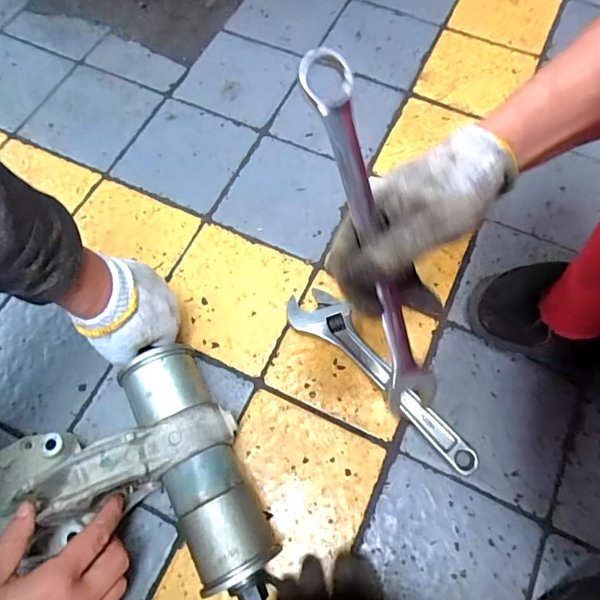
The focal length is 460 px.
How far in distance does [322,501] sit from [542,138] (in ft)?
1.205

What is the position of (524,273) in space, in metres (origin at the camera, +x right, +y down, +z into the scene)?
(0.247, -0.029, 0.504)

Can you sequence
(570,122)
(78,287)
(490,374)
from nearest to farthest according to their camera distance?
(570,122) < (78,287) < (490,374)

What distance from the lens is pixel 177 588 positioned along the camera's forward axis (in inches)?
16.58

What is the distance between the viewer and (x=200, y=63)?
0.676m

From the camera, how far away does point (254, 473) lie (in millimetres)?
456

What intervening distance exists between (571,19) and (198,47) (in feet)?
1.882

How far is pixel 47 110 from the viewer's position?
2.072 ft

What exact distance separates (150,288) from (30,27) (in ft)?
1.751

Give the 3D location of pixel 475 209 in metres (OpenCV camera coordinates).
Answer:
(0.116, -0.060, 0.302)

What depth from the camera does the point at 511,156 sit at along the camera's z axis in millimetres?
313

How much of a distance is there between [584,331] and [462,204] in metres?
0.188

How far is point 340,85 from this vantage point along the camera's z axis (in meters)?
0.271

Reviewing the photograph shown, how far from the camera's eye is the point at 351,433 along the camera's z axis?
18.61 inches

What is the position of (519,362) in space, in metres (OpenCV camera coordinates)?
(0.240, 0.069, 0.501)

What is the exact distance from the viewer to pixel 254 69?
0.670m

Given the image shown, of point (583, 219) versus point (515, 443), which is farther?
point (583, 219)

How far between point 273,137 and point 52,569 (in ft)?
1.730

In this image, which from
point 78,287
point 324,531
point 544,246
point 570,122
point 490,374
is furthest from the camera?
point 544,246

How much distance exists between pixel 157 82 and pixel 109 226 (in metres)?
0.244

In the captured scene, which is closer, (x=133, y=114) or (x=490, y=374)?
(x=490, y=374)

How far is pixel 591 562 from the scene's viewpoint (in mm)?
428
